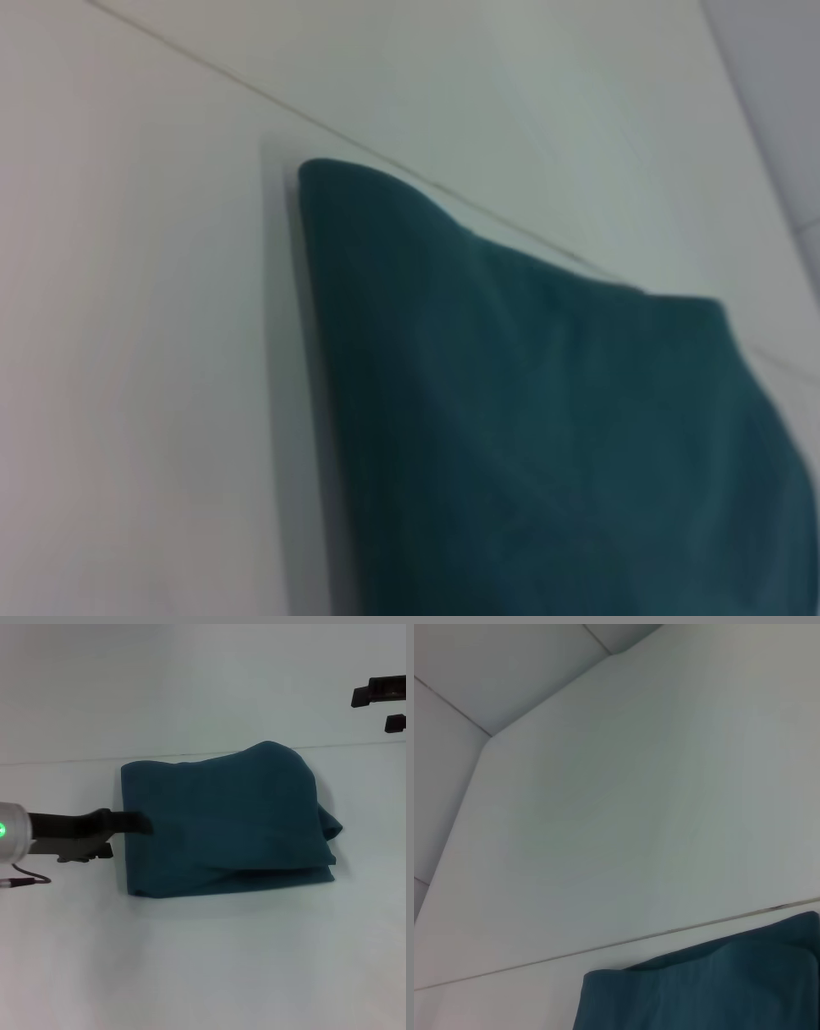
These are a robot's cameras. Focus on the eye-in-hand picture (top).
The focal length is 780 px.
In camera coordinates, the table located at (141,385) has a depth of 9 inches.
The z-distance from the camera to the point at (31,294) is 8 inches.
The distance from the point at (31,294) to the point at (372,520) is 5 inches.
